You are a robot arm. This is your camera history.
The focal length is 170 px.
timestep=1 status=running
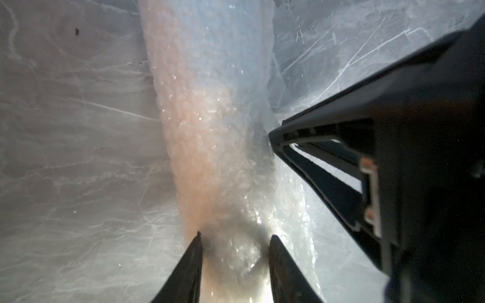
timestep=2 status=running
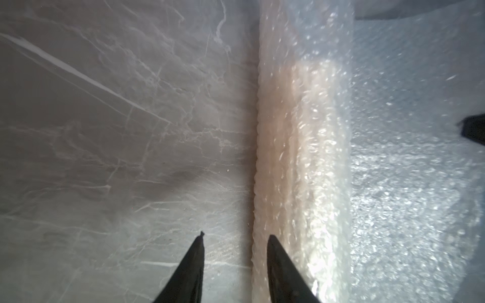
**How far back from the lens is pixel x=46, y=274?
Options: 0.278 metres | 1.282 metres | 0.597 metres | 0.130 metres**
0.130 metres

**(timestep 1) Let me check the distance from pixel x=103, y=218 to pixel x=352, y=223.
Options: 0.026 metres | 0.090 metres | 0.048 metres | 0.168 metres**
0.168 metres

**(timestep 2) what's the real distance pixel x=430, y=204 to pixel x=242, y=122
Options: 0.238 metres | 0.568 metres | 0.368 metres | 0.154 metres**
0.238 metres

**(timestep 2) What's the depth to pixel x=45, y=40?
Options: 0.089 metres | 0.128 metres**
0.128 metres

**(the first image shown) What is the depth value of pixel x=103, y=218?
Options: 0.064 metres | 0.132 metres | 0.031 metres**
0.132 metres

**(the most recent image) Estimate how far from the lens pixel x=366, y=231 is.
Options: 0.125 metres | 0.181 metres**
0.181 metres

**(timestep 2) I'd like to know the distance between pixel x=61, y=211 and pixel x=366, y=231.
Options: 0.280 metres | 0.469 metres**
0.280 metres

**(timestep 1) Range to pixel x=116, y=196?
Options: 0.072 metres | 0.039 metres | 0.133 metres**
0.133 metres

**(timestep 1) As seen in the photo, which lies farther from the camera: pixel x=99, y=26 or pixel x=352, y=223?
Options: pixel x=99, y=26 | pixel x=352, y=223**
pixel x=99, y=26

